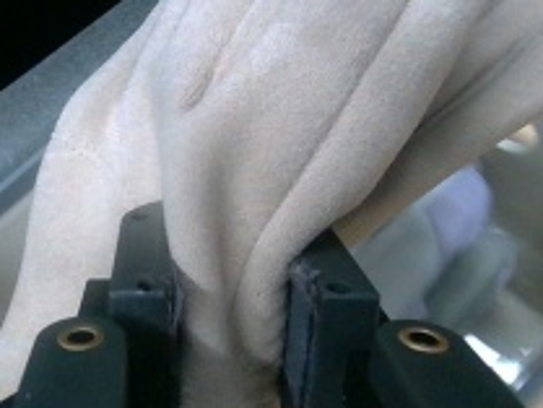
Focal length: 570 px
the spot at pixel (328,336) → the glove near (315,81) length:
1.5in
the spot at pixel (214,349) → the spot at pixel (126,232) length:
0.9in
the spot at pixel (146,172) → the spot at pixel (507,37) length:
2.7in
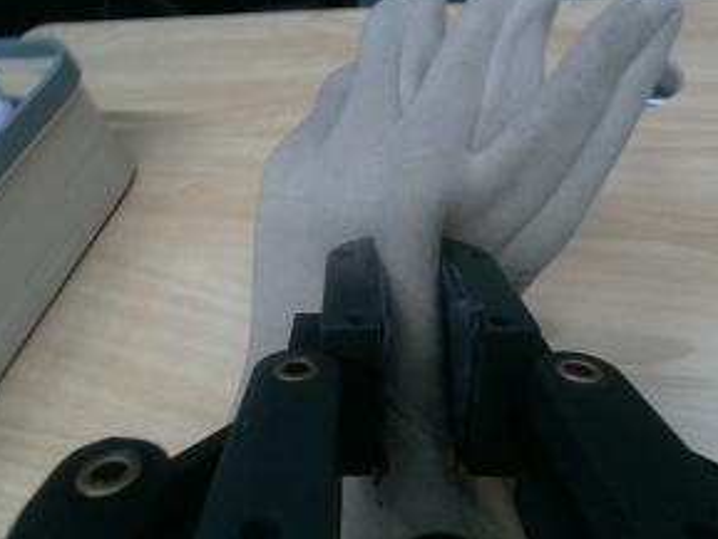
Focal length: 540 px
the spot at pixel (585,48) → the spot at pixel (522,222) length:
1.7in
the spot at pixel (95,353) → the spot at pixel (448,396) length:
9.4in
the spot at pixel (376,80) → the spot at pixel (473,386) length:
3.3in
